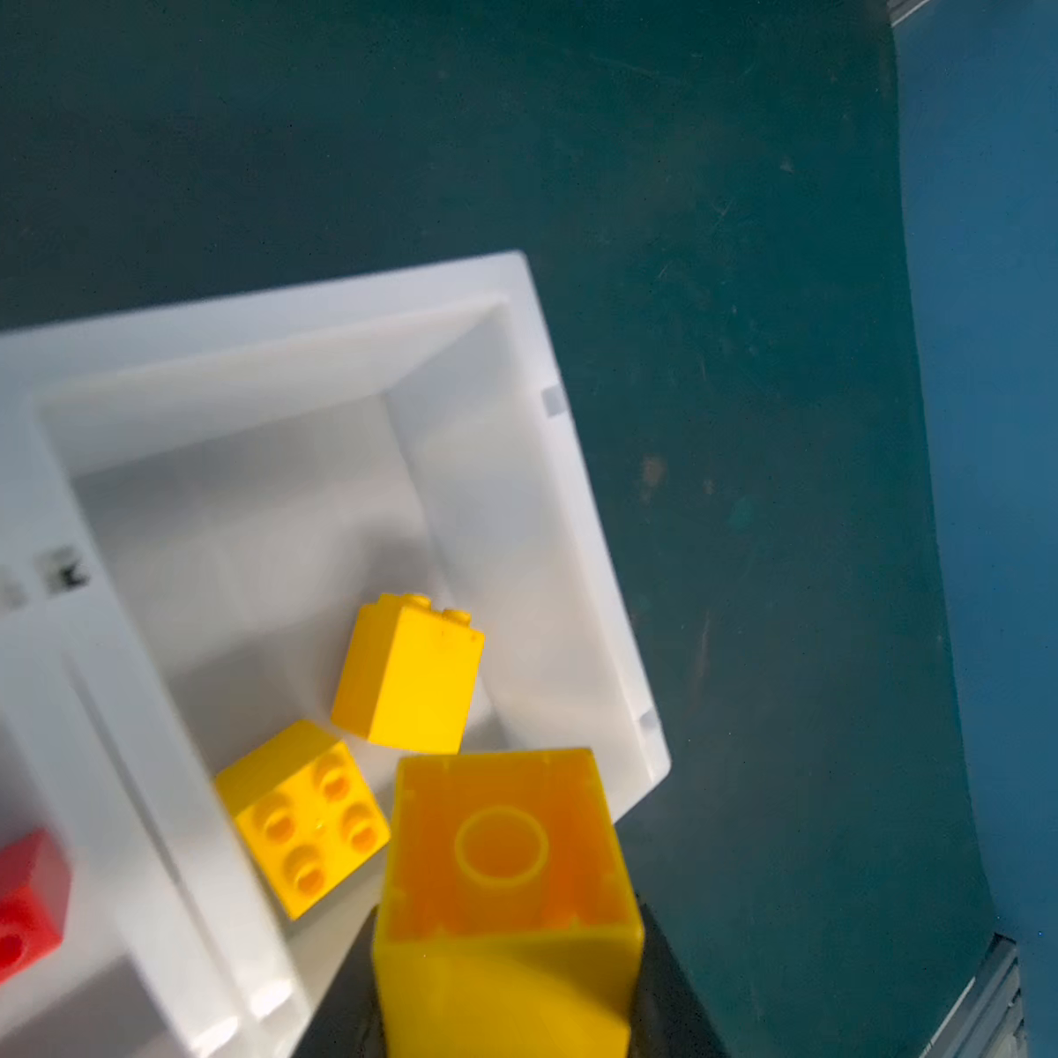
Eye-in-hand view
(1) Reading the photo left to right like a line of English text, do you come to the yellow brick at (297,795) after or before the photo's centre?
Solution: Before
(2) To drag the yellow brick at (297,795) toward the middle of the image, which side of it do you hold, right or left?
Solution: Right
